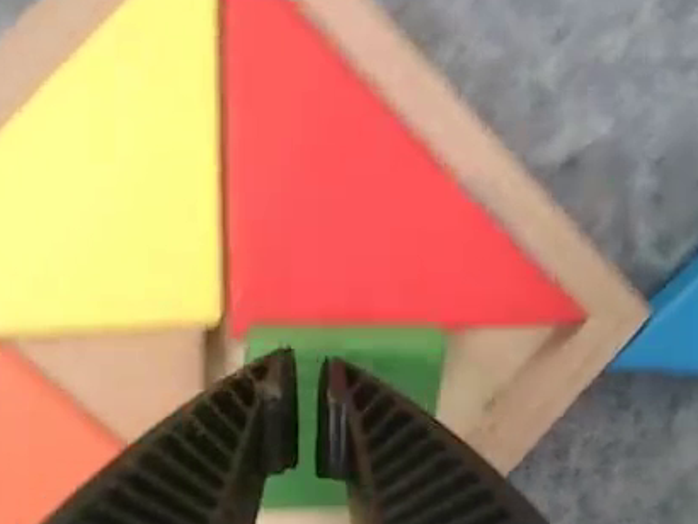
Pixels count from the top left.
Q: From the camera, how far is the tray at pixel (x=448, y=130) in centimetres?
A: 14.6 centimeters
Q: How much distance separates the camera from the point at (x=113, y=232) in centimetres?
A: 13.4 centimeters
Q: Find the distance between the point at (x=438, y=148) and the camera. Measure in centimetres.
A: 14.6 centimeters
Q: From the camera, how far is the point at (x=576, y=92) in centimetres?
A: 16.1 centimeters
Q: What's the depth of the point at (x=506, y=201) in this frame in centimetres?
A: 15.0 centimeters
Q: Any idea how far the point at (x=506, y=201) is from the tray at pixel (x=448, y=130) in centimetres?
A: 1.8 centimeters
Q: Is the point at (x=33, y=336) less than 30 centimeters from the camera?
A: Yes
